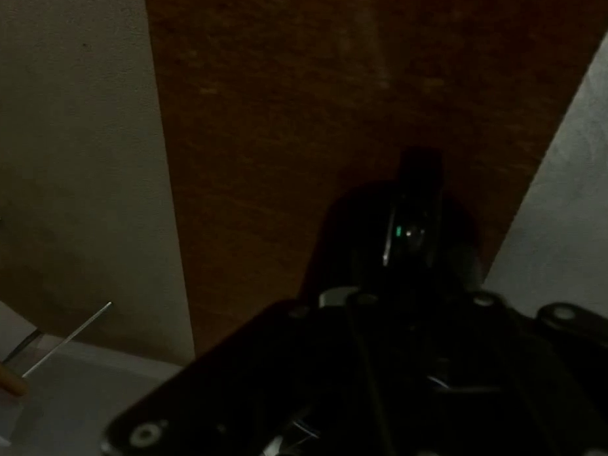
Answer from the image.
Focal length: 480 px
Question: What distance separates the point at (490, 156) from the camera, in inches? No need to be exact. Number only.
Answer: 8

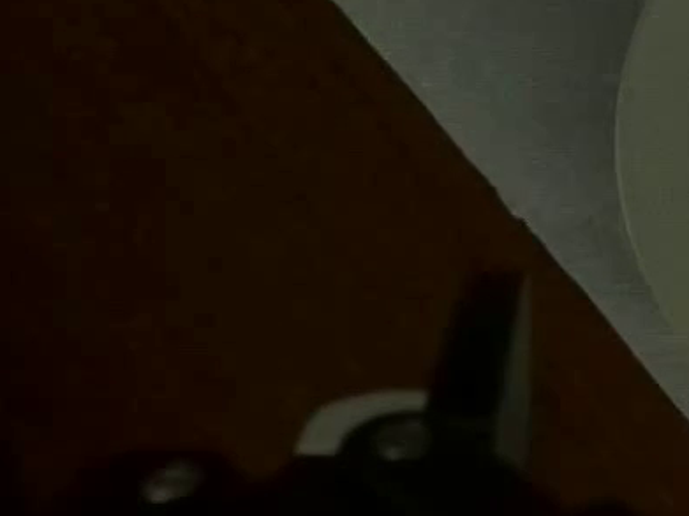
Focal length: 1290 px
Question: What distance separates the point at (131, 391) from the camera, in inches? No need to be exact. Number only.
Answer: 18

